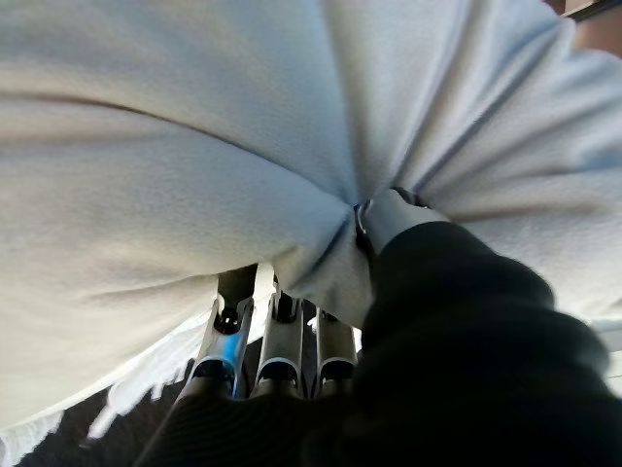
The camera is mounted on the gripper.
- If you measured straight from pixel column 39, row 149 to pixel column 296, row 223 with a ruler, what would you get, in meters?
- 0.070 m
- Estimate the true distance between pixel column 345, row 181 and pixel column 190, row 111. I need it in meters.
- 0.047 m
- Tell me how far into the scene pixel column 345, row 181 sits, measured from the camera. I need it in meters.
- 0.091 m
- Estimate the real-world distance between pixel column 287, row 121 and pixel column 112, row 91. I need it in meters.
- 0.045 m
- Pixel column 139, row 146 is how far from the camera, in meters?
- 0.078 m
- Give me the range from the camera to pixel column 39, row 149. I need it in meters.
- 0.077 m
